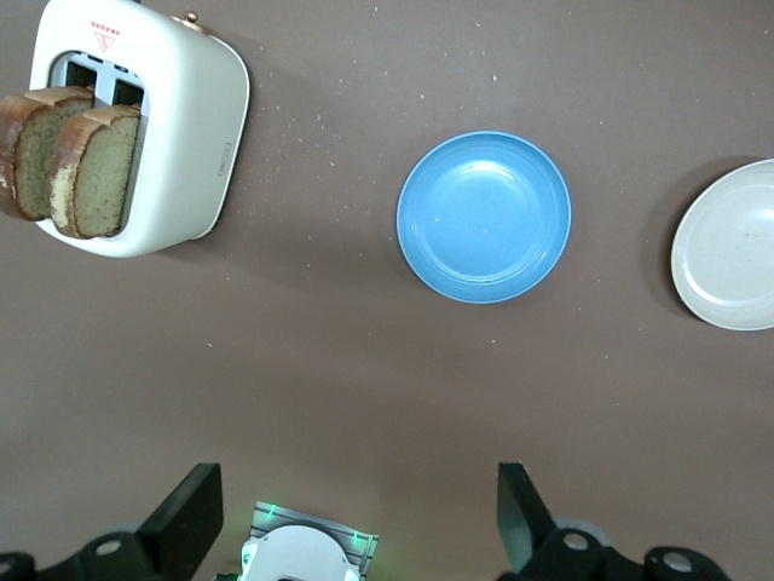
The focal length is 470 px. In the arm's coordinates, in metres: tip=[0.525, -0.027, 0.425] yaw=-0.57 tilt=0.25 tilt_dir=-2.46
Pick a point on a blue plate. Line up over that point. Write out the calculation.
Blue plate: pixel (485, 200)
Spot straight below the gripper: (410, 233)
Error right in the picture ≈ 0.087 m
Error up in the picture ≈ 0.038 m
Picture right, in the arm's axes = (cos(yaw), sin(yaw)) = (cos(-0.57), sin(-0.57)) = (0.842, -0.540)
Picture up, in the arm's axes = (-sin(yaw), cos(yaw)) = (0.540, 0.842)
Move = error right × picture right + error up × picture up = 0.087 × (0.842, -0.540) + 0.038 × (0.540, 0.842) = (0.094, -0.015) m
New position = tip + move = (0.525, -0.027) + (0.094, -0.015) = (0.619, -0.042) m
Length of the move = √(0.094² + (-0.015)²) = 0.095 m
Already lined up (within 0.02 m)? 0.095 ≥ 0.02, so no
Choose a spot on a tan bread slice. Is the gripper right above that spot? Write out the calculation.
Tan bread slice: pixel (33, 115)
Spot straight below the gripper: (410, 233)
Error right in the picture ≈ -0.271 m
Error up in the picture ≈ 0.130 m
Picture right, in the arm's axes = (cos(yaw), sin(yaw)) = (cos(-0.57), sin(-0.57)) = (0.842, -0.540)
Picture up, in the arm's axes = (-sin(yaw), cos(yaw)) = (0.540, 0.842)
Move = error right × picture right + error up × picture up = -0.271 × (0.842, -0.540) + 0.130 × (0.540, 0.842) = (-0.158, 0.256) m
New position = tip + move = (0.525, -0.027) + (-0.158, 0.256) = (0.367, 0.229) m
Length of the move = √((-0.158)² + 0.256²) = 0.301 m
Lined up (within 0.02 m)? 0.301 ≥ 0.02, so no
